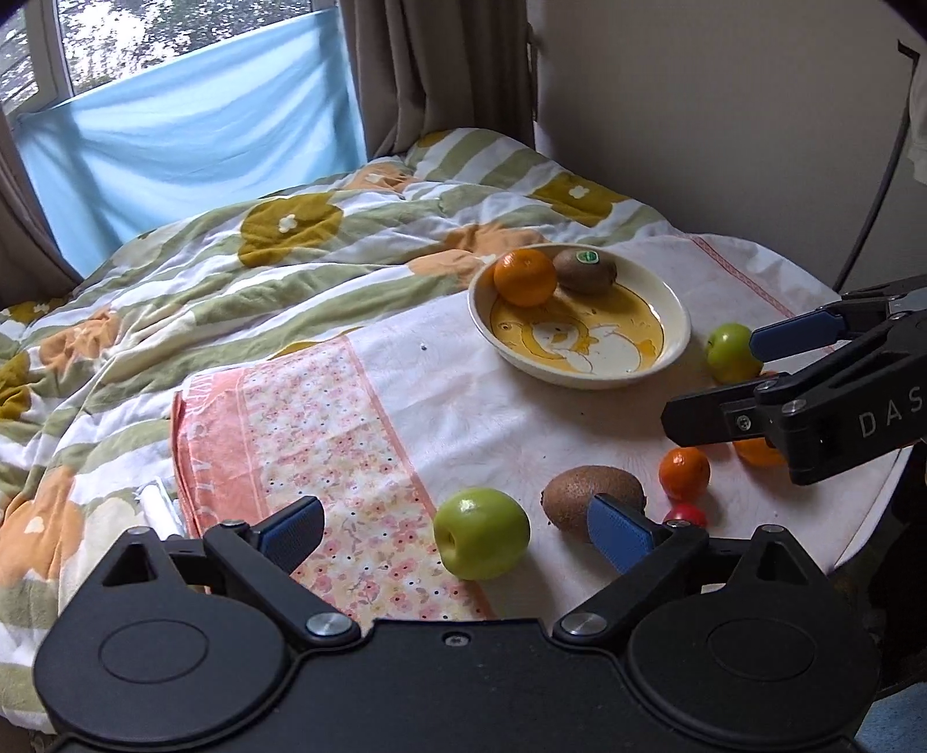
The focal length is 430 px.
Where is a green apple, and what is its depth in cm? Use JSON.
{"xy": [482, 533], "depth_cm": 22.1}
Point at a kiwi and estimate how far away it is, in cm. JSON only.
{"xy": [586, 271], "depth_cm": 38.5}
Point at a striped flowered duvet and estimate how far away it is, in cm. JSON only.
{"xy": [290, 244], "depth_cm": 84.8}
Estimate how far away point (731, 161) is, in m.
0.763
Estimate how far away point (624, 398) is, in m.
0.329
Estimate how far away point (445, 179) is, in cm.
109.0
